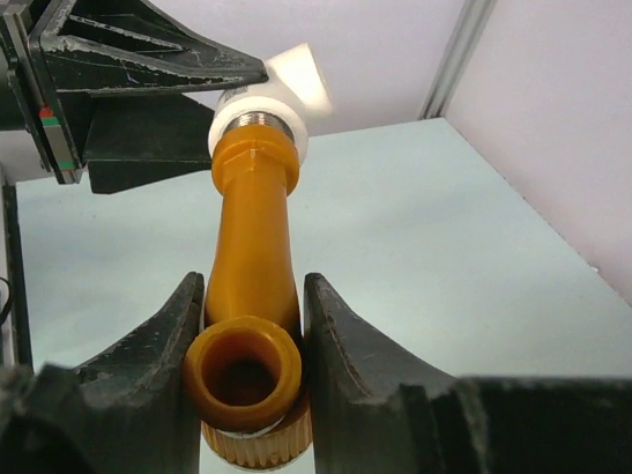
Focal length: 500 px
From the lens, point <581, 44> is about 68.7cm away.
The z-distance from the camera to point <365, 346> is 9.2cm.
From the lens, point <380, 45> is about 79.0cm away.
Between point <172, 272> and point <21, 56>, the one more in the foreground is point <21, 56>.
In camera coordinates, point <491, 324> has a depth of 62.5cm.
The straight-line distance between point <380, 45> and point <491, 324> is 45.1cm.
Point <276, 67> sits 20.2cm from the camera.
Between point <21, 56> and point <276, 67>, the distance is 9.8cm.
